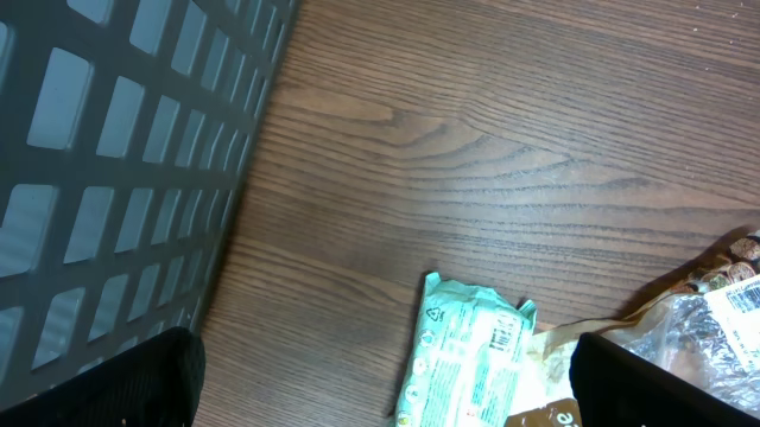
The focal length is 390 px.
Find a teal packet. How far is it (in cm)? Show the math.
Location: (473, 332)
Edges: (413, 348), (518, 372)
Span in pixels = sqrt((518 - 413)^2 + (372 - 348)^2) = 108 px
Actual span: about 7.1 cm
Depth = focal length * actual span / span in pixels = 390 * 7.1 / 108 = 25.6 cm
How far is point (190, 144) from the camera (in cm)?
19.5
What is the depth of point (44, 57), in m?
0.106
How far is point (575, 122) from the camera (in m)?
0.272
